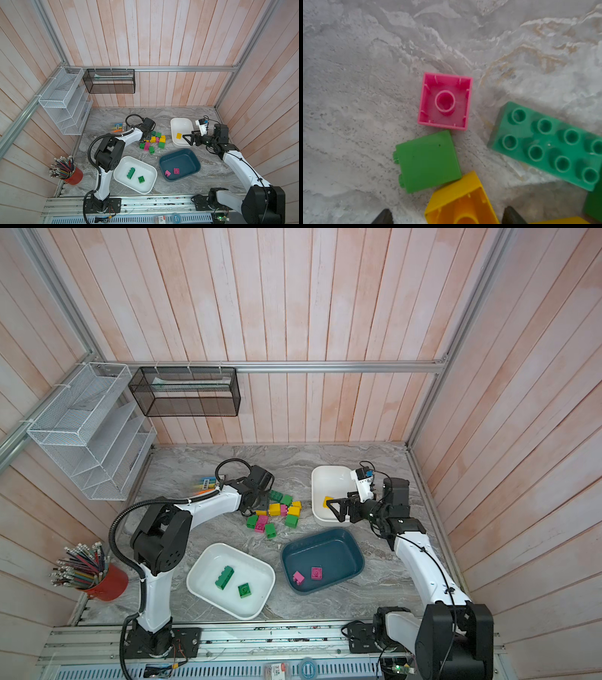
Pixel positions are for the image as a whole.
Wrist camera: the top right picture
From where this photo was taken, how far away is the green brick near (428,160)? 11.0 cm
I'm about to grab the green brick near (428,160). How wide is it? 3.8 cm
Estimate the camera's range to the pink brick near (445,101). 11.2 cm
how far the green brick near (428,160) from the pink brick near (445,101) 3.9 cm
